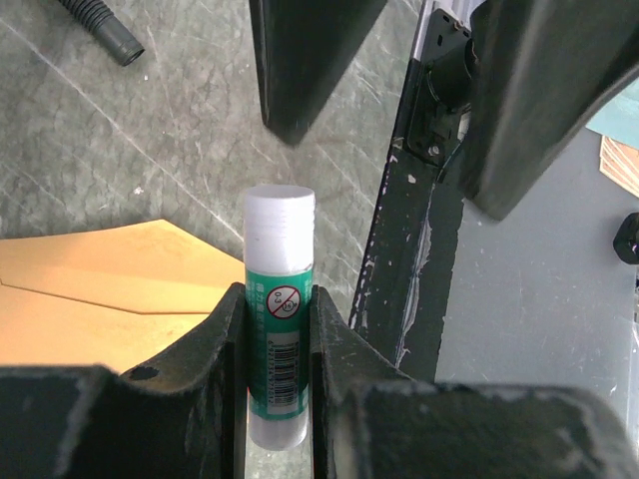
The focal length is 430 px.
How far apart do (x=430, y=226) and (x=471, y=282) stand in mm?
88

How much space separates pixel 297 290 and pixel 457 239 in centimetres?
42.7

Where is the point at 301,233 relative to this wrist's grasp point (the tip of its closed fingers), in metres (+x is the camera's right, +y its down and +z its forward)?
(0.007, -0.020, -0.036)

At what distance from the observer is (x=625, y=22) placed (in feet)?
0.241

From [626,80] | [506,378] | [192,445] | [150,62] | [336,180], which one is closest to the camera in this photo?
[192,445]

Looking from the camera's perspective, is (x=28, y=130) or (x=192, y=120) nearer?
(x=28, y=130)

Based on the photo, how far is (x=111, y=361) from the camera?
0.316 metres

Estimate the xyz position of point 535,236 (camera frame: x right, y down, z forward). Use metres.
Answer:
(0.289, -0.005, 0.586)

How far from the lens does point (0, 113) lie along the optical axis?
11.92 inches

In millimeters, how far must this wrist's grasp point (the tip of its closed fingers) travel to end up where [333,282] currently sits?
278

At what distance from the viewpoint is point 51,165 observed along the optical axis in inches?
12.40

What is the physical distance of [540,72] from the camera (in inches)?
2.62

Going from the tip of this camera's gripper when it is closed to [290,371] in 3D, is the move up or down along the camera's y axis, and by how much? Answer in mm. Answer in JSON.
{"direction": "down", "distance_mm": 19}

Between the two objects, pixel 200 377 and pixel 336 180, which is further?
pixel 336 180

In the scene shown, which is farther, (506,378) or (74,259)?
(506,378)

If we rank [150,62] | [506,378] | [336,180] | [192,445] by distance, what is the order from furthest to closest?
[506,378], [336,180], [150,62], [192,445]

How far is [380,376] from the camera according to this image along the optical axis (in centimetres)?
7.5

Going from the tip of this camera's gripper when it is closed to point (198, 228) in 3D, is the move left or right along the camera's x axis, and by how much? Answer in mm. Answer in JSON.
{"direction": "left", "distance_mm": 92}

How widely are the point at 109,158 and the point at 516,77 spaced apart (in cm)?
33.8

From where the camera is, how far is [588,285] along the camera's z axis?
24.96 inches

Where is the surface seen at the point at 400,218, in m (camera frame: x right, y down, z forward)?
(0.088, -0.023, 0.475)

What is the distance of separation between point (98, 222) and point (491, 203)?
1.060 ft

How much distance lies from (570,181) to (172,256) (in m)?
0.583

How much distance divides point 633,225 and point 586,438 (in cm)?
80.3

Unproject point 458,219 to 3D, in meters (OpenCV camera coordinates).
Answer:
(0.164, -0.024, 0.515)

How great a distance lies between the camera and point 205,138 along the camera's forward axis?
0.378m

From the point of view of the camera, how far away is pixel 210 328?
10.0cm
